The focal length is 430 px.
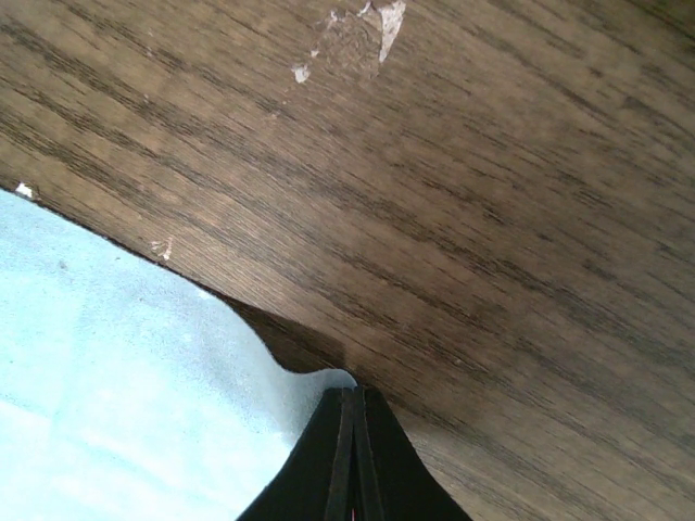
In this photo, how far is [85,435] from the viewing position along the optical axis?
0.352 ft

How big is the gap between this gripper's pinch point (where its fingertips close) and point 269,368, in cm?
2.1

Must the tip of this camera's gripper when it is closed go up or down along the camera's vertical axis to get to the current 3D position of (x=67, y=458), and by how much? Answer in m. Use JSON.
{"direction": "down", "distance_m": 0.018}

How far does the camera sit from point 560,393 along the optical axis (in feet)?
0.294

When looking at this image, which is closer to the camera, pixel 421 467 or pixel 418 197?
pixel 421 467

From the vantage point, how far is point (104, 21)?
81 millimetres

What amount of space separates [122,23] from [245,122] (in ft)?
0.099

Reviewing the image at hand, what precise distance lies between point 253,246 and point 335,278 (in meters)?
0.018

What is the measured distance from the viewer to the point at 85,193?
9.1cm

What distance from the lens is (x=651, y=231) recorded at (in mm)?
79

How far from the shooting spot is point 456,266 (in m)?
0.085

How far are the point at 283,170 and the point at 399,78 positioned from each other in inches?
1.10

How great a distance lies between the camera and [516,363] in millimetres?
89

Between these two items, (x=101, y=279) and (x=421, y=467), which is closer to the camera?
(x=421, y=467)

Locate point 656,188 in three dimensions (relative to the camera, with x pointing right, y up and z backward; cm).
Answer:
(5.7, 1.3, -7.7)

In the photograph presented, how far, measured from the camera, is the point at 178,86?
83 mm

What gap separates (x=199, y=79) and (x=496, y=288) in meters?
0.072

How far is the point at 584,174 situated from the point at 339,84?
0.048 m

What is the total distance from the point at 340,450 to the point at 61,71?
9.1 centimetres

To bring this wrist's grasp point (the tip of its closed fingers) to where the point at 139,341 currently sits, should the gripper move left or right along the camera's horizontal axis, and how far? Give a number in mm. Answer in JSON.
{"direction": "left", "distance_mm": 49}

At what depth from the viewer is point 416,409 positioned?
0.312 ft

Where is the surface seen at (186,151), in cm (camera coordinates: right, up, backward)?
(-3.2, 2.2, -8.6)

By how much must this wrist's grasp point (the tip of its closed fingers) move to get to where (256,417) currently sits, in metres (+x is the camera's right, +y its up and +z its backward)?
(-0.022, -0.003, -0.004)

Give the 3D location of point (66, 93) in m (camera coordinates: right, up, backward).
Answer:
(-0.057, 0.034, -0.086)
